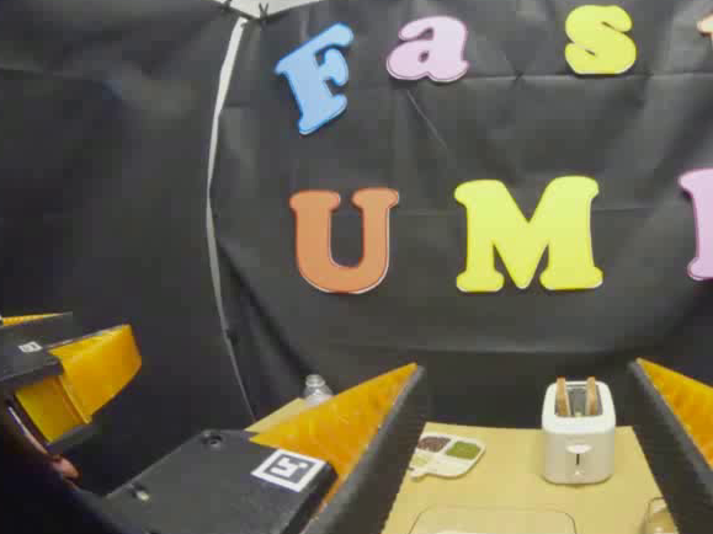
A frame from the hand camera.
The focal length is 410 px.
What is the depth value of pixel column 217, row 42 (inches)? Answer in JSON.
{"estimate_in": 43}
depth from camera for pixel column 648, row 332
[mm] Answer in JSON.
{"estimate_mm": 725}
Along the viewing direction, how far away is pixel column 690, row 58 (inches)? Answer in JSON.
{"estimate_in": 25}
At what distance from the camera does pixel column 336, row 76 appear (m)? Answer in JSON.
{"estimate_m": 1.07}
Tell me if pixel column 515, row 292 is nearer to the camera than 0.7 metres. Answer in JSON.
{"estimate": false}
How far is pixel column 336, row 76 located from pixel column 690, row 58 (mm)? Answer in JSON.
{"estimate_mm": 1035}
